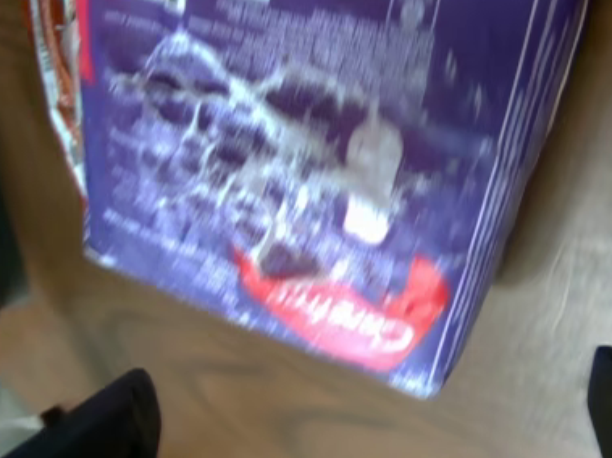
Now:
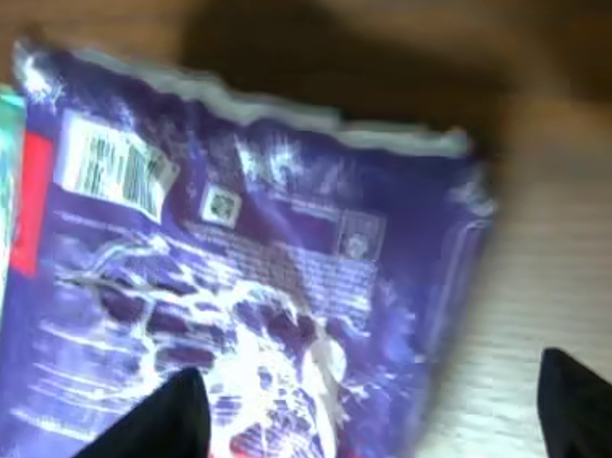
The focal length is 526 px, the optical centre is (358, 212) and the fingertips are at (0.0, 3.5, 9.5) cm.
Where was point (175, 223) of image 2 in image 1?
[208, 7]
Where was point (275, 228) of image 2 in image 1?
out of view
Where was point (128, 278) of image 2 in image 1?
[173, 76]
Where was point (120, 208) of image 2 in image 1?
[158, 2]
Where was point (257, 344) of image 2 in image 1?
[297, 133]
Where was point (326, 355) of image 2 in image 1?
[377, 140]
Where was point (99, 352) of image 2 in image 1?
[158, 156]
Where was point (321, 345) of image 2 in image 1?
[371, 129]
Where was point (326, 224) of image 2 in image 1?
out of view
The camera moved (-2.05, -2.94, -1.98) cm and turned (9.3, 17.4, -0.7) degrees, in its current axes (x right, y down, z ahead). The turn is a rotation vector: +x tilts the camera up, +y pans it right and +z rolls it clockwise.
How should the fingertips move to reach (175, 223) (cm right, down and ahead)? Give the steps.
Same point in image 1: (208, 7)
Lens distortion: small
Corrected for the turn = (208, 7) rotated by (-9.3, -17.4, 0.7) degrees = (29, 76)
Disparity in y = 76 − 223 = -147 px
Pixels from centre = 76 − 212 = -136 px
Depth = (focal length × move down − pixels from centre × move ahead) / disparity = (526 × (-2.94) − (-136) × (-1.98)) / (-147) = (-1546.44 − 269.28) / (-147) = -1815.72 / (-147) = 12.4 cm
Right of the camera = (x − centre x) × depth / focal length = (175 − 358) × 12.4 / 526 = -4.3 cm
Down from the camera = (y − centre y) × depth / focal length = (223 − 212) × 12.4 / 526 = 0.3 cm
From the fingertips = (right, down, depth) − fingertips = (-4.3, 0.3, 12.4) − (0.0, 3.5, 9.5) = (-4.3, -3.2, 2.9) cm
Is that point where the fingertips would close? no
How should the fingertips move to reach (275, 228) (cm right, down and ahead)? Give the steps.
Same point in image 1: out of view, so can't triangulate
Depth by eye ≈ 12.0 cm
Right of the camera = (x − centre x) × depth / focal length = (275 − 358) × 12.0 / 526 = -1.9 cm
Down from the camera = (y − centre y) × depth / focal length = (228 − 212) × 12.0 / 526 = 0.4 cm
From the fingertips = (right, down, depth) − fingertips = (-1.9, 0.4, 12.0) − (0.0, 3.5, 9.5) = (-1.9, -3.1, 2.5) cm
Is that point where the fingertips would close? no
